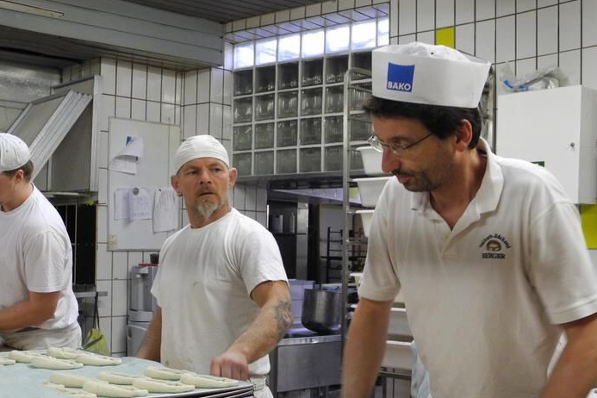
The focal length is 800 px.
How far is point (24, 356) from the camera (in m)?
2.83
